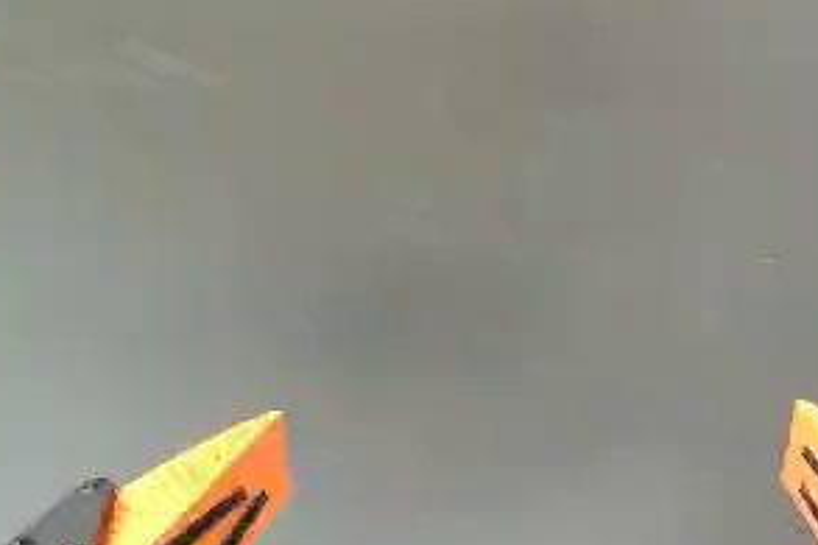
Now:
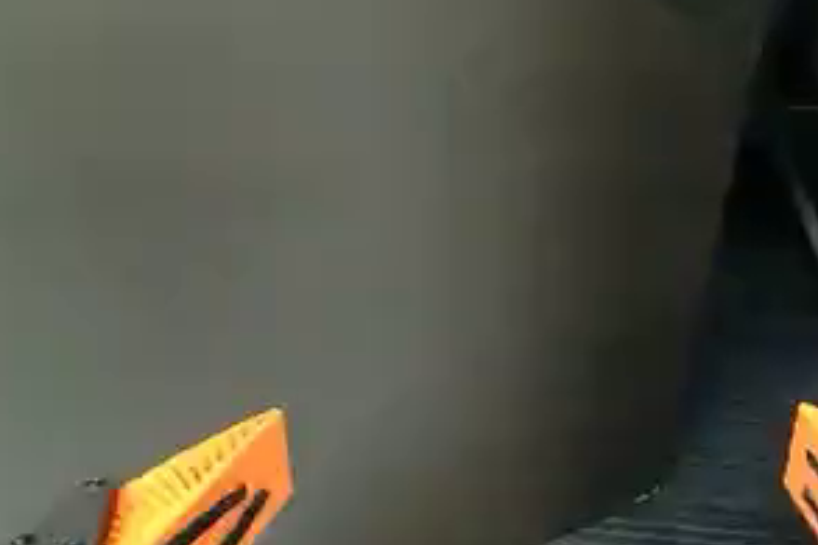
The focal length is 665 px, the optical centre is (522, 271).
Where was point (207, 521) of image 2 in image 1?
on the gripper
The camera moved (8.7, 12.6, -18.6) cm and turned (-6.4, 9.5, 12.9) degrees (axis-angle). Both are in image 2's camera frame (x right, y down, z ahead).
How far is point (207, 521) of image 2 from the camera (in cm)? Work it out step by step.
In image 1: it moves with the camera, so can't triangulate
Estimated depth ≈ 14.8 cm
